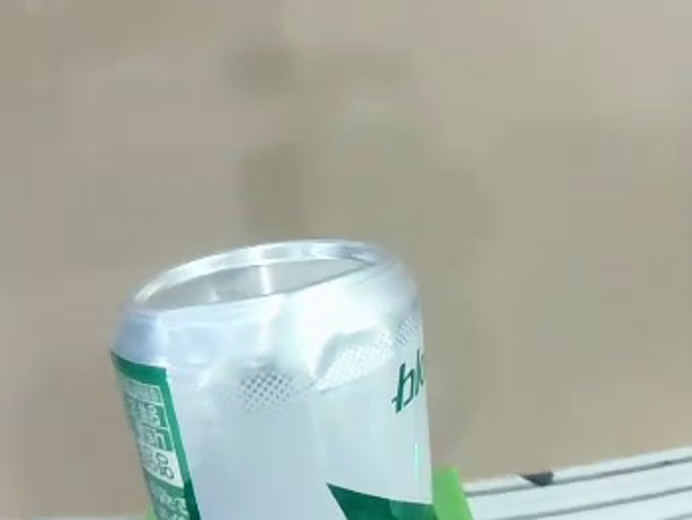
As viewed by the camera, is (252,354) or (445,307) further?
(445,307)

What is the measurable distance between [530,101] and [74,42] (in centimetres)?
24.0

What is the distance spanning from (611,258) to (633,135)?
0.069 meters

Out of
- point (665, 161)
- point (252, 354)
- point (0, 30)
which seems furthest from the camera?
point (665, 161)

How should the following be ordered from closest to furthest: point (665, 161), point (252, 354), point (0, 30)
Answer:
1. point (252, 354)
2. point (0, 30)
3. point (665, 161)

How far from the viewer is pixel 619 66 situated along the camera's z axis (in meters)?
0.362

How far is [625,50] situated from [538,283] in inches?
5.41

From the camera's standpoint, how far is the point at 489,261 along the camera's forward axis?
0.380 meters

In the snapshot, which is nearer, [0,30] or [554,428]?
[0,30]

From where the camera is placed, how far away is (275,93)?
35.7 centimetres

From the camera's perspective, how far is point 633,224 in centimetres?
38.0

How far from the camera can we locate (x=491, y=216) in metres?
0.375

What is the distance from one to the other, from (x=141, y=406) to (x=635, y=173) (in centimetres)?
33.5

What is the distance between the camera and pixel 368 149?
365 mm

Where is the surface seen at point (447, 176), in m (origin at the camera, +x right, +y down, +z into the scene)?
(0.053, -0.043, 0.370)

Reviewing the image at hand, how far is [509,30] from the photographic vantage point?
14.02 inches

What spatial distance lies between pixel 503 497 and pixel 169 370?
520 mm

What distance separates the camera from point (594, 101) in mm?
366

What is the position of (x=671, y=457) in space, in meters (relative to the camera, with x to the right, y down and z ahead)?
(0.289, 0.168, 0.570)

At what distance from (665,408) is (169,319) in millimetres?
381

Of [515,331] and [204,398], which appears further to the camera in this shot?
[515,331]

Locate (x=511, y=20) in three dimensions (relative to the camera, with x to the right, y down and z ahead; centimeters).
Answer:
(8.7, -12.5, 35.5)

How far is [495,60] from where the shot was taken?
35.9 centimetres
